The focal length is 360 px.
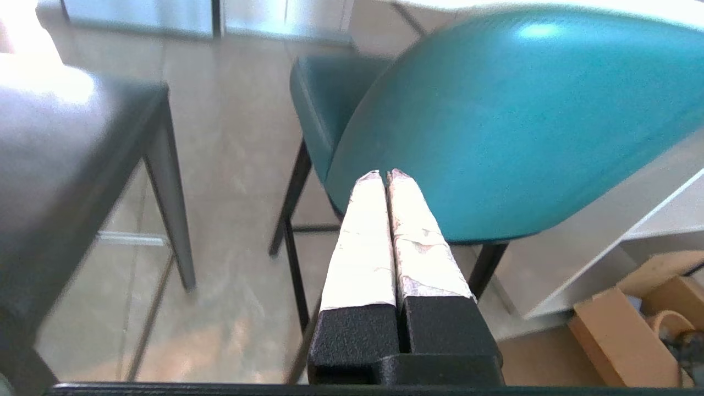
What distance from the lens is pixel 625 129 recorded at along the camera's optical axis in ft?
1.07

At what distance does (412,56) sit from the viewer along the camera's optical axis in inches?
11.23

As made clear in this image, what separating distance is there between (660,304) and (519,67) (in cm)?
117.9

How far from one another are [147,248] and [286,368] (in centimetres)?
49.6

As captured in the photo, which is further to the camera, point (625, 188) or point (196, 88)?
point (196, 88)

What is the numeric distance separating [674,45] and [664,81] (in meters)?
0.04

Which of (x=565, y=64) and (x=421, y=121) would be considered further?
(x=421, y=121)

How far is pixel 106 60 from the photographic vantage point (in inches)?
60.56

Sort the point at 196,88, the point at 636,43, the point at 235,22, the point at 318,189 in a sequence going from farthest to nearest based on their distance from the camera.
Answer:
the point at 235,22
the point at 196,88
the point at 318,189
the point at 636,43

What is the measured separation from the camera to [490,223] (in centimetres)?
43.9

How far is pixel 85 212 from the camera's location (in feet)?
1.12

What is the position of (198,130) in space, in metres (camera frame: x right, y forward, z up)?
(-0.588, 1.357, 0.274)

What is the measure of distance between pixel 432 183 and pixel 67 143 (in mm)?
398

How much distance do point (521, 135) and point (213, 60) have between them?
1.79m

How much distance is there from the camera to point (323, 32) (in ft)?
6.74

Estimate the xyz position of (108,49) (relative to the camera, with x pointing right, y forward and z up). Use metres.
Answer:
(-1.108, 1.605, 0.691)

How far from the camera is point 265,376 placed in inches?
31.85

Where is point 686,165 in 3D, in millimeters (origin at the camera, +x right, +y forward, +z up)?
(567, 598, 62)

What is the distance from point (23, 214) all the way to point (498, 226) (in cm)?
50.1

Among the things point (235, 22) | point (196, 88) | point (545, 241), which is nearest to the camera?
point (545, 241)

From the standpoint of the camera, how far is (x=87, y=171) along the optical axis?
37.2cm

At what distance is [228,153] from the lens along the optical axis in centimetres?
130.1

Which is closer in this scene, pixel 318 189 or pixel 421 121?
pixel 421 121
